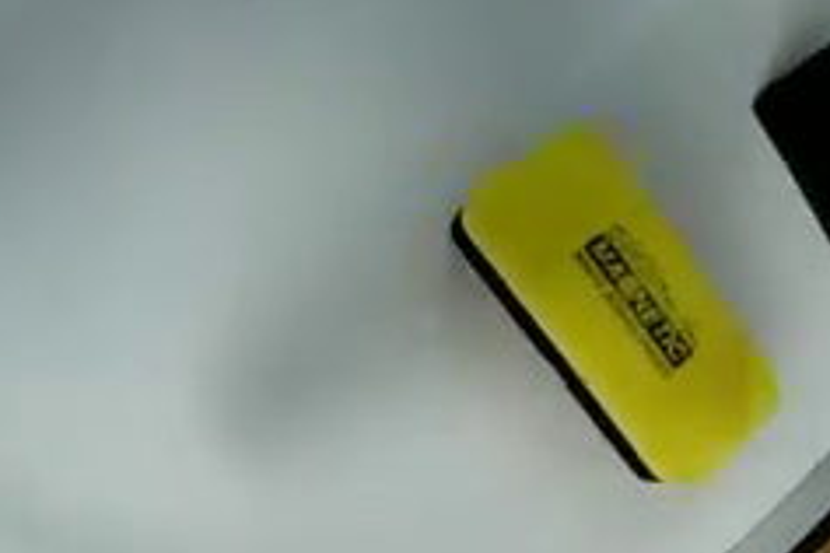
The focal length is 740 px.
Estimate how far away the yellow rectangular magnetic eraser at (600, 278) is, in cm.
22.2
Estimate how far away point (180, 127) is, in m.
0.213
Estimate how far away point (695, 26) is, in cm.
26.1
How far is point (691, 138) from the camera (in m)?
0.254
